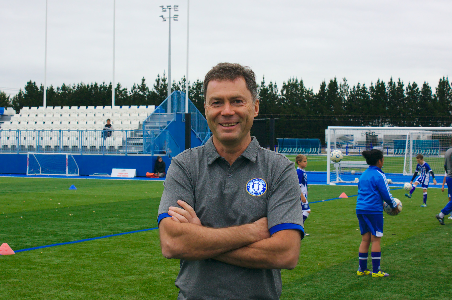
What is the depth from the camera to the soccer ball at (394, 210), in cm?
578.9
